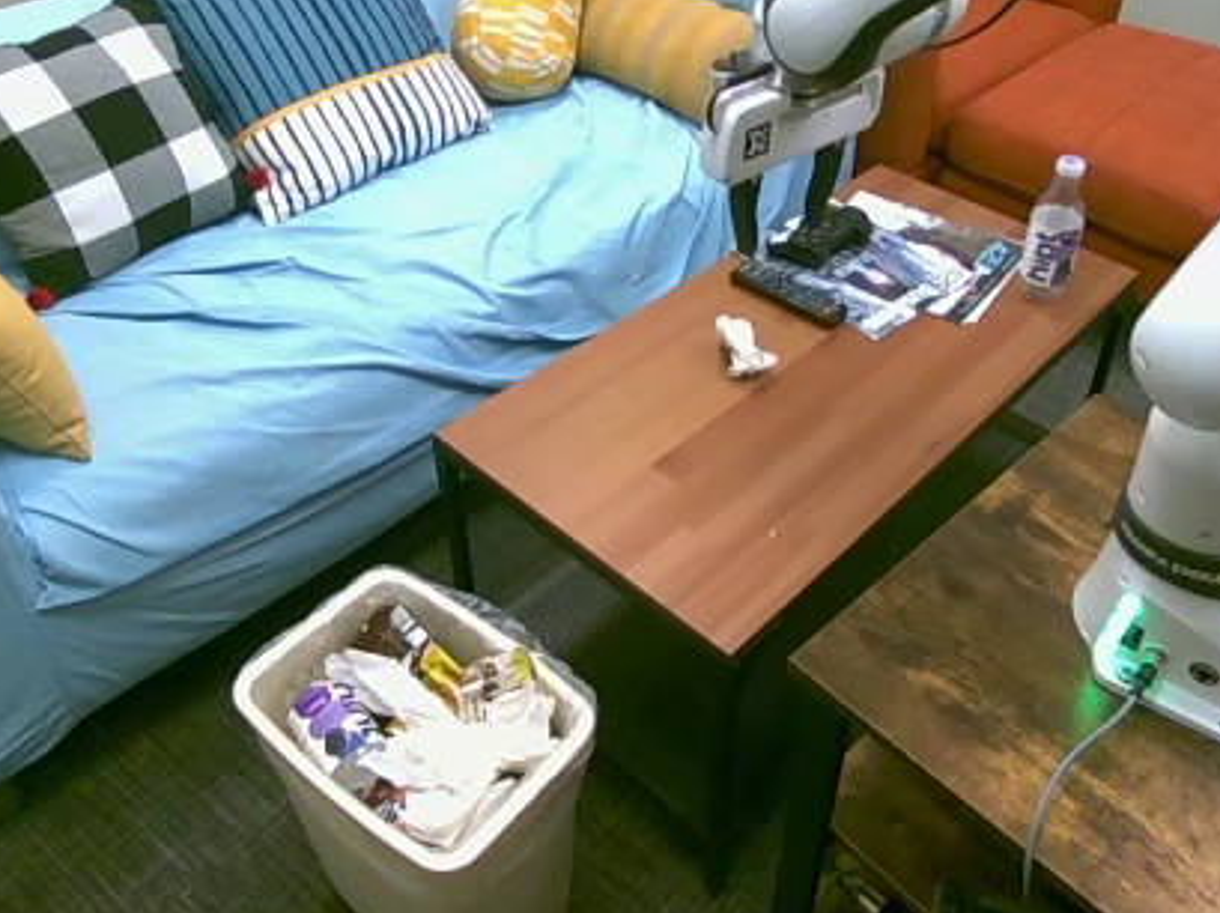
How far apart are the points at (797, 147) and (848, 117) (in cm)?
6.6
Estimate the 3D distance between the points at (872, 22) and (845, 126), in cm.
27.5
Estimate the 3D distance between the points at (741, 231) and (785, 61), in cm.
25.5
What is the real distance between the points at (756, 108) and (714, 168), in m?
0.06
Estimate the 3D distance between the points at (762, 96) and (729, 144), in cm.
5.0
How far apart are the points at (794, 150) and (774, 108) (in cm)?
6.0
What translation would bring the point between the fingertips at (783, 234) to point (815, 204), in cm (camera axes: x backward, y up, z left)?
-0.6, 2.9, -3.2
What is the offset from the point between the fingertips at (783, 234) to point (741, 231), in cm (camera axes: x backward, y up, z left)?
3.8, 0.1, 4.2
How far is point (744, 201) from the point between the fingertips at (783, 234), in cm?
8.5
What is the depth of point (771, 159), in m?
1.04
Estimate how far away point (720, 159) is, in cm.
100.5
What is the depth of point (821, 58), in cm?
84.9
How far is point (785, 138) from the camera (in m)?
1.04
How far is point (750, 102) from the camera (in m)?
0.99
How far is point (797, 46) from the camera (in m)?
0.85
